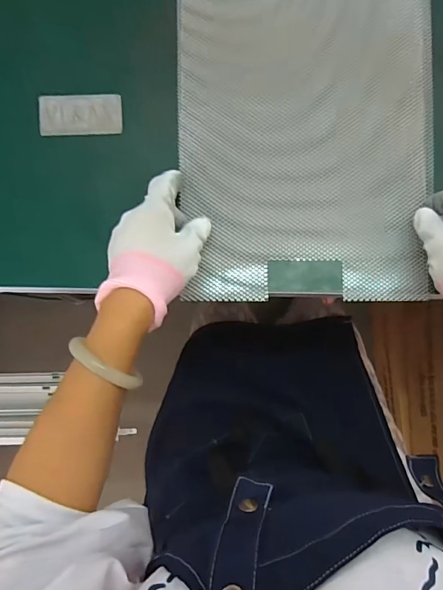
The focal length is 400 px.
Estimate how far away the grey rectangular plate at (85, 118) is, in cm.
39.4
